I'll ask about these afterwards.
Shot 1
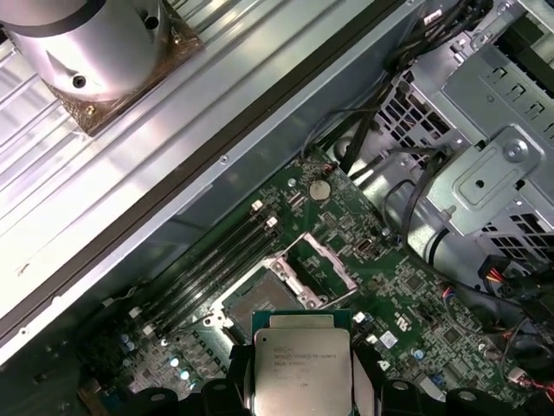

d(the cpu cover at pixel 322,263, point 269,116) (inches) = 6.9
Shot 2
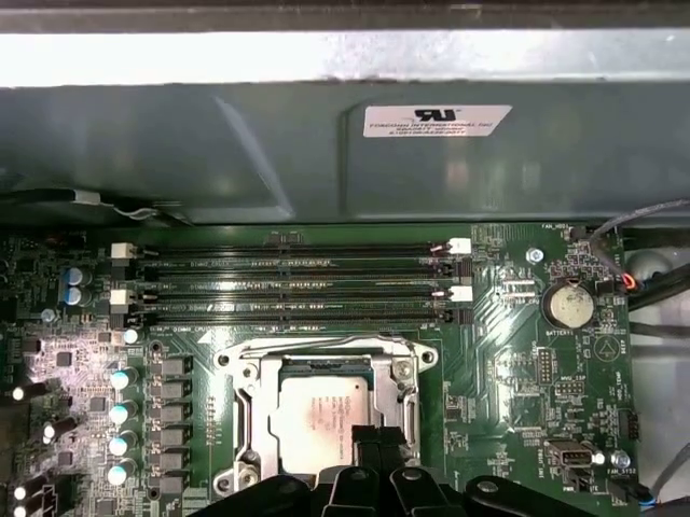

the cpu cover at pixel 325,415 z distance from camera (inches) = 7.4
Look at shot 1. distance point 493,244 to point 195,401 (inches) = 12.8
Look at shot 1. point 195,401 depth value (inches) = 4.1
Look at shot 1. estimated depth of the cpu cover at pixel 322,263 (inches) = 12.7
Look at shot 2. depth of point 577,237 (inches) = 7.9
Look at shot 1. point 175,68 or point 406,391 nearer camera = point 406,391
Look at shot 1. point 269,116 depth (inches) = 7.3
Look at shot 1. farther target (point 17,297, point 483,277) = point 17,297
